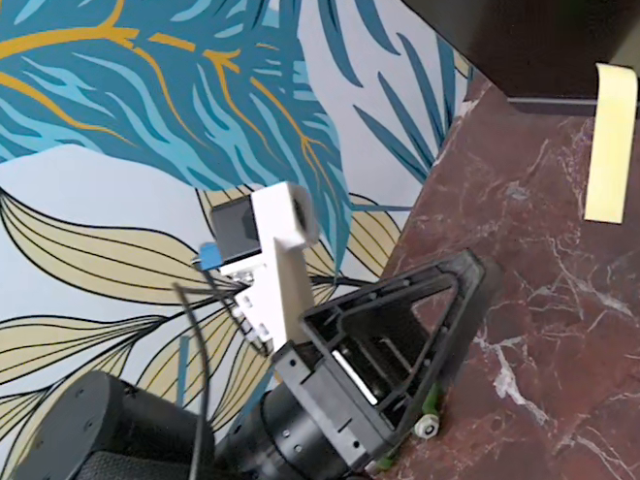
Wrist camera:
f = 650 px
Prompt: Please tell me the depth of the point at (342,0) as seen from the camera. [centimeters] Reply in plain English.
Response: Looking through the camera, the point at (342,0) is about 71.9 centimeters away.

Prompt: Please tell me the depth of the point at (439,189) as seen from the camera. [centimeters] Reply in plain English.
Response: Looking through the camera, the point at (439,189) is about 71.2 centimeters away.

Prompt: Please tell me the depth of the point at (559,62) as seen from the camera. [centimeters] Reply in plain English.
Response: Looking through the camera, the point at (559,62) is about 32.1 centimeters away.

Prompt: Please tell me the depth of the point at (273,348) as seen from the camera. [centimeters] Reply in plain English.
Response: Looking through the camera, the point at (273,348) is about 35.0 centimeters away.

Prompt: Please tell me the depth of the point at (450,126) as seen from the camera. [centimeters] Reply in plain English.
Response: Looking through the camera, the point at (450,126) is about 81.8 centimeters away.

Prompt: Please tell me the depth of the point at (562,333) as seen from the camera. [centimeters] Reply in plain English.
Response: Looking through the camera, the point at (562,333) is about 50.8 centimeters away.

